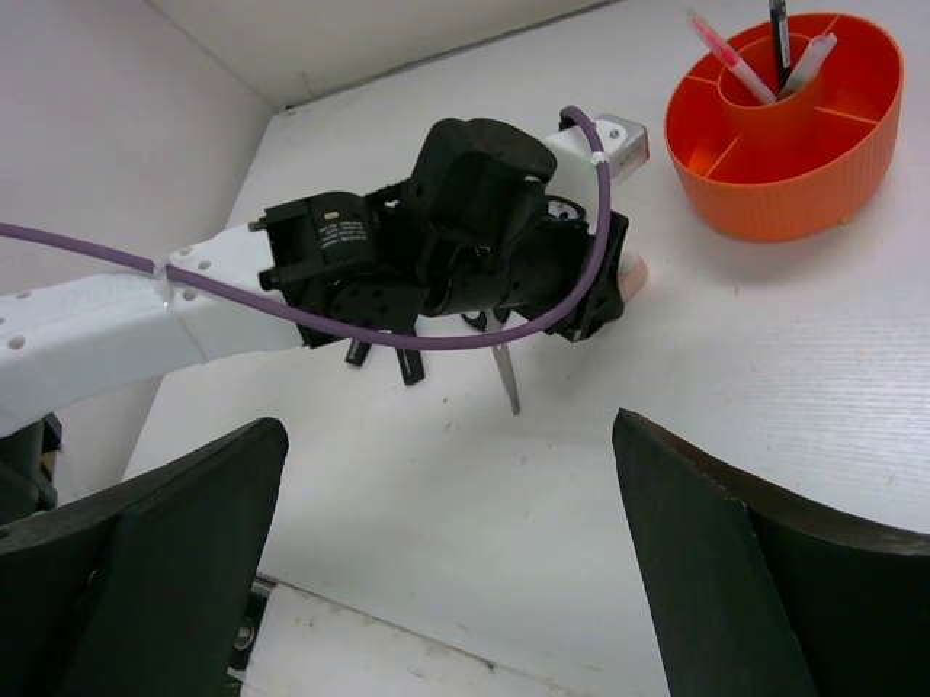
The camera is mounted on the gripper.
### Guess how far the orange organiser at <750, 151> is from the lens.
A. 0.813 m
B. 0.402 m
B.

### I'm aiming for the orange organiser at <750, 151>: left or right from here?
A. right
B. left
A.

